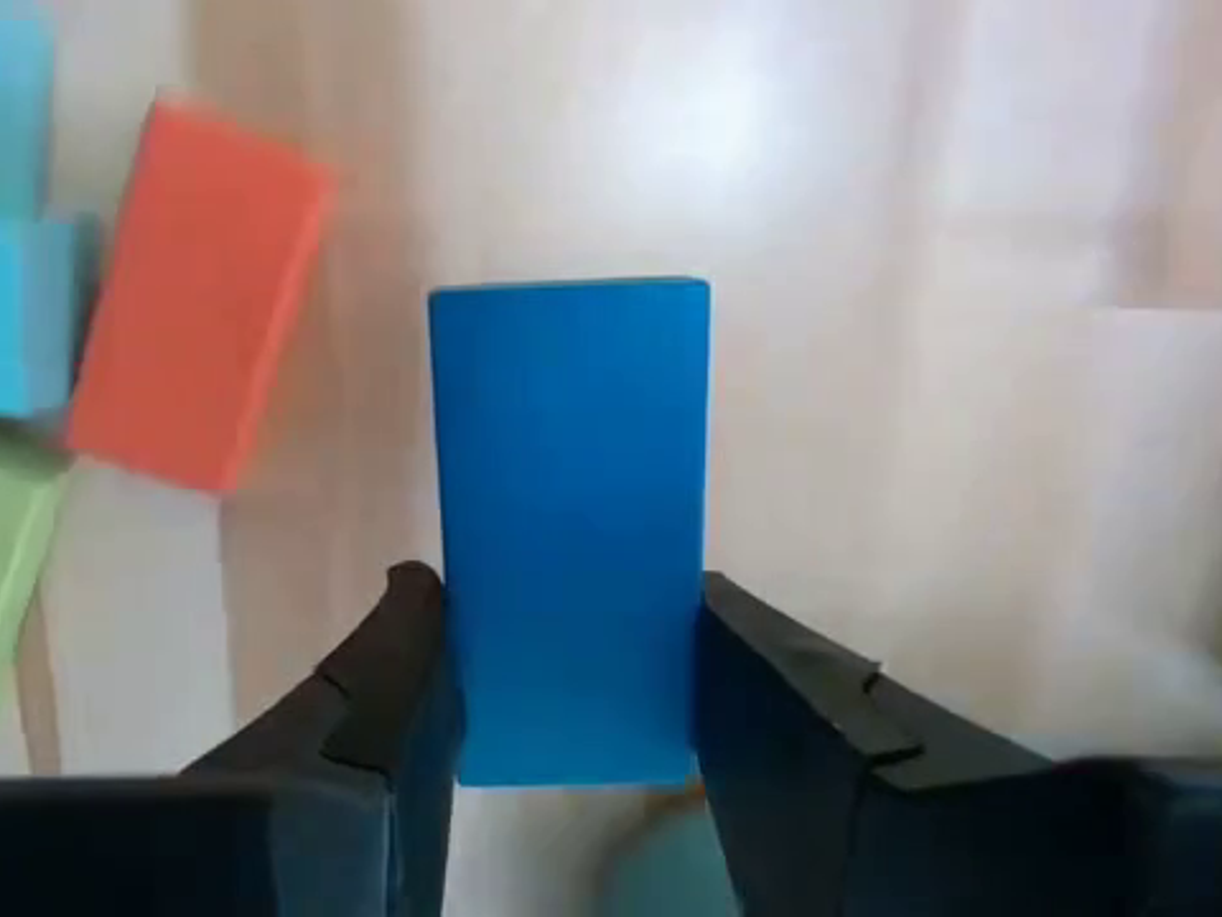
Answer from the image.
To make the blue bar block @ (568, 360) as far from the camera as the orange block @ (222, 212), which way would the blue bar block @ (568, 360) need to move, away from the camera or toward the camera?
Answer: away from the camera
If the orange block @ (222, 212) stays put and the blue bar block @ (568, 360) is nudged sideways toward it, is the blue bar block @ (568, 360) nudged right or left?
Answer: left
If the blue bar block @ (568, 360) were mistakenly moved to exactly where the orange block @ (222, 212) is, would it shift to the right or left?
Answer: left
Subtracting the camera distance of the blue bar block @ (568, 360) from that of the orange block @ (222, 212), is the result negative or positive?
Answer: positive
